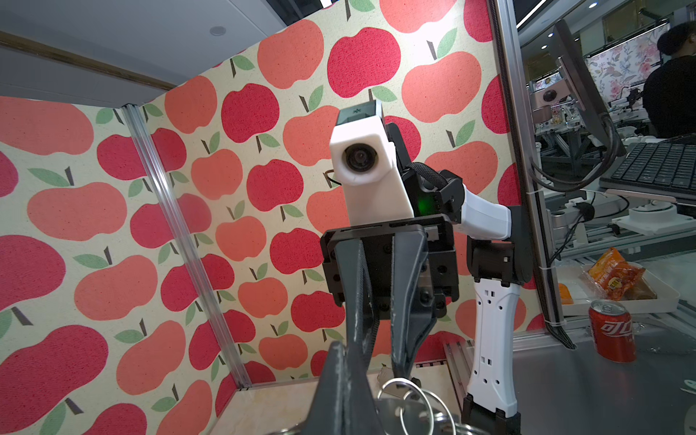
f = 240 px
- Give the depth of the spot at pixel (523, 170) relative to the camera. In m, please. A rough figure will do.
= 0.59
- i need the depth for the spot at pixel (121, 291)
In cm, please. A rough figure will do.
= 64
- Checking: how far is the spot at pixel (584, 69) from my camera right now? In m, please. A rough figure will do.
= 0.40
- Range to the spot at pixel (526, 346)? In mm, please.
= 648
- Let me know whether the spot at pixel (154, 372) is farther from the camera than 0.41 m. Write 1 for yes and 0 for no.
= 1
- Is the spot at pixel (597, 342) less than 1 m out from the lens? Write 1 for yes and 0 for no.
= 1
